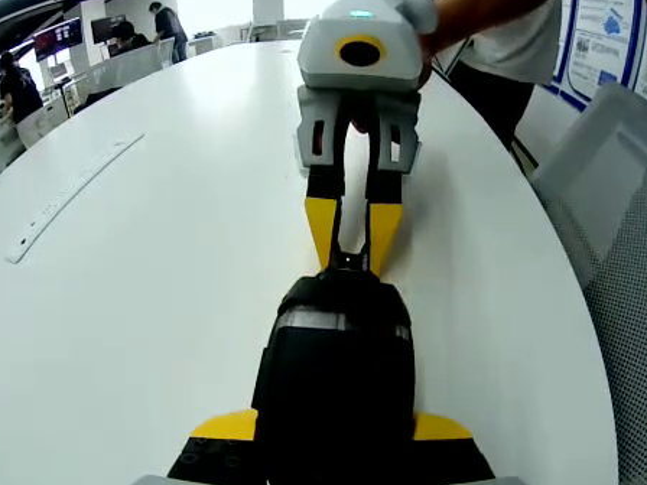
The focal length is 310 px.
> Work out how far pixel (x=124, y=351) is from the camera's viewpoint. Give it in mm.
It's roughly 158 millimeters from the lens.
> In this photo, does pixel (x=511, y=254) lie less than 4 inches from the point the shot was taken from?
no
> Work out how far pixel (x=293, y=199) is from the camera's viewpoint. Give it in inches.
I'd say 10.6 inches.
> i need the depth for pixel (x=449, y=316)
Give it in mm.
I'd say 180 millimeters.
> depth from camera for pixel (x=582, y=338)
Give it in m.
The camera is 0.159 meters from pixel (x=582, y=338).
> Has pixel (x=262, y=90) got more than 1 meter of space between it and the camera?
no
